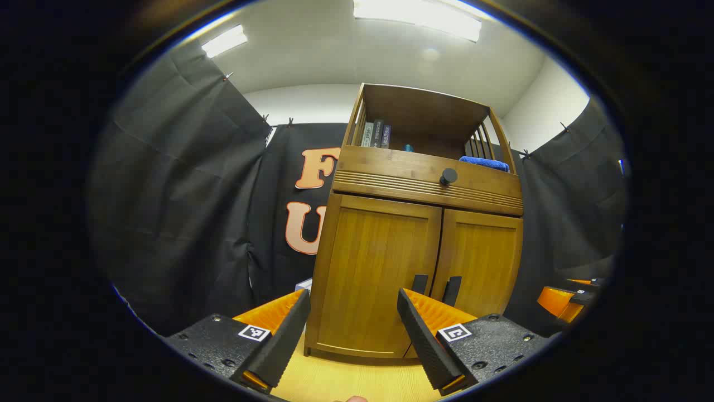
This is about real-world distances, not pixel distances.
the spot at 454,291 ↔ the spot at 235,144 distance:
1261mm
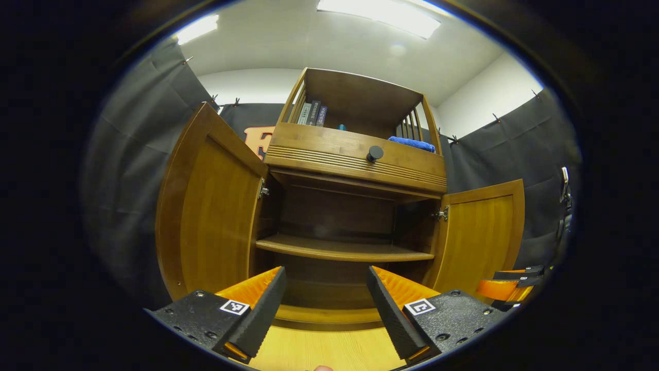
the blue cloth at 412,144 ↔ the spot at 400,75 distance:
1820mm
